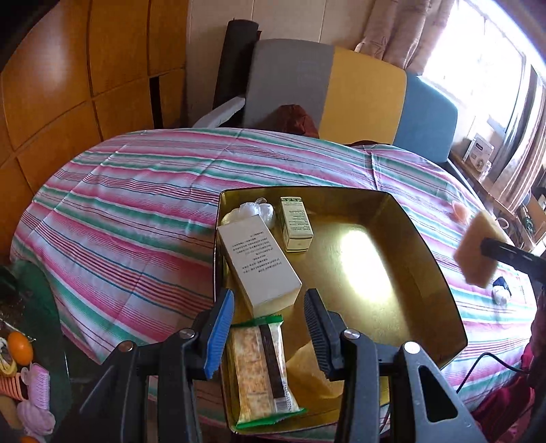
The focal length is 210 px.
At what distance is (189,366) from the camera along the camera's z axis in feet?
0.202

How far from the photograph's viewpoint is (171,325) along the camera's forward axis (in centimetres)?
19.5

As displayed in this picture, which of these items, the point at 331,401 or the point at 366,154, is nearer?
the point at 331,401

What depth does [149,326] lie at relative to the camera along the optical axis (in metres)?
0.190

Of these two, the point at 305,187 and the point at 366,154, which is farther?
the point at 366,154

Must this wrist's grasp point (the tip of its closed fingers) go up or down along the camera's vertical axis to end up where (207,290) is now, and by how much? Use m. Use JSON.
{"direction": "down", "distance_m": 0.026}

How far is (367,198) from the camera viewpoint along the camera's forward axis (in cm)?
31.1

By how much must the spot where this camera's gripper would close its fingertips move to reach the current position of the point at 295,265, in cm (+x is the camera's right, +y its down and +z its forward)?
(3.4, 0.1, 13.1)

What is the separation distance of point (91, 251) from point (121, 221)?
0.244 feet

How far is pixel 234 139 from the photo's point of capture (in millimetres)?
477

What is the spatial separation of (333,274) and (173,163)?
0.384 meters

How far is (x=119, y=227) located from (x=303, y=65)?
973mm

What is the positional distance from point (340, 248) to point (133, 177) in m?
0.420

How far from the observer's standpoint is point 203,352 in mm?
69

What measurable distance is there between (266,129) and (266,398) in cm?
103.1

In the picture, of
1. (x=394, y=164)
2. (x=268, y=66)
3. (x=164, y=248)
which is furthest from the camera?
(x=268, y=66)

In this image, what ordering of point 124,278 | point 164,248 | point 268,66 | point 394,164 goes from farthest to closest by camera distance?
point 268,66, point 394,164, point 164,248, point 124,278

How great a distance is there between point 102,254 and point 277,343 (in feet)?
0.901

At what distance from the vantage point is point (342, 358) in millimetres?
67

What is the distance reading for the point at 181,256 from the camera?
0.257m

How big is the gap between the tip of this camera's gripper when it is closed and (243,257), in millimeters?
73

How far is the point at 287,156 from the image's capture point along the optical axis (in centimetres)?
43.7

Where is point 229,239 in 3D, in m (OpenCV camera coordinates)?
(-0.040, 0.002, 0.209)

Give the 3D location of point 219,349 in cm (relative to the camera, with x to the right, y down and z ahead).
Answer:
(-2.1, 4.8, 7.9)

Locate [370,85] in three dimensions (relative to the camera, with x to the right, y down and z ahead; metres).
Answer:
(0.469, -0.702, 0.689)

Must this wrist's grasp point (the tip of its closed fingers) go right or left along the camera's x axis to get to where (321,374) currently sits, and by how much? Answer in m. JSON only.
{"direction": "right", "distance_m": 0.044}

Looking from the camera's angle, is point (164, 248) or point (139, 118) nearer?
point (164, 248)
